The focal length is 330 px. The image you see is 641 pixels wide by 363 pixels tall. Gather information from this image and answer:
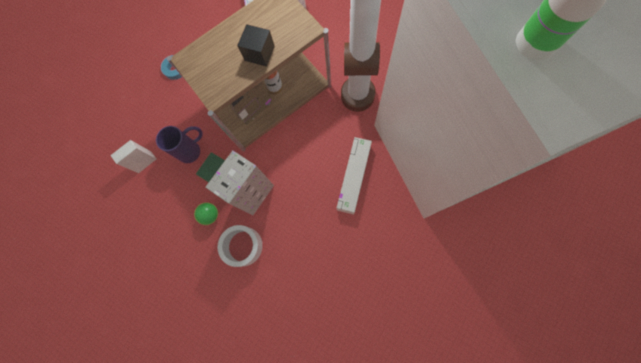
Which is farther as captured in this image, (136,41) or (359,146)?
(136,41)

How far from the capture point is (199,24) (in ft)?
3.273

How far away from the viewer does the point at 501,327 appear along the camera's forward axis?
750 mm

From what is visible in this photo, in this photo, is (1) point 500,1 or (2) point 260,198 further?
(2) point 260,198

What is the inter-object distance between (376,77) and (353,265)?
518 millimetres

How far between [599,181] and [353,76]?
0.666 meters

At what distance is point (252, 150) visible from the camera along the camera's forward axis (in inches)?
35.06

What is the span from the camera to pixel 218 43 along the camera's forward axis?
706mm

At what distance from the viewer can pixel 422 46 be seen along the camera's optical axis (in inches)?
18.21

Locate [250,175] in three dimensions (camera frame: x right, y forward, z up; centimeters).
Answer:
(-14.7, 68.6, 1.2)

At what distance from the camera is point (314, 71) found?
918mm

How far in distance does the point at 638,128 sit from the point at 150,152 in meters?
1.288

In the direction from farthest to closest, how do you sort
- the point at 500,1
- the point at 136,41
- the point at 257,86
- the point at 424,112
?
the point at 136,41, the point at 257,86, the point at 424,112, the point at 500,1

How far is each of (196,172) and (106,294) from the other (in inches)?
14.99

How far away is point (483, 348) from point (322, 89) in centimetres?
75.4

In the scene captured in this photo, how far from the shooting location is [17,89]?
98.6cm

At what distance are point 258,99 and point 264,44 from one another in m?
0.216

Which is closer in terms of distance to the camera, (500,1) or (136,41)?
(500,1)

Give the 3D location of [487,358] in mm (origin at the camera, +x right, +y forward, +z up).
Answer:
(379, 737, -402)

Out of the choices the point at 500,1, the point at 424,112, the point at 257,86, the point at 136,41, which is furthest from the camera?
the point at 136,41

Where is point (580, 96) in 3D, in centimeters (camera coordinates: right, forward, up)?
(26.5, 33.2, 8.7)

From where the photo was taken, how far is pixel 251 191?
742 millimetres

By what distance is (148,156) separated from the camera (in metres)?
0.870
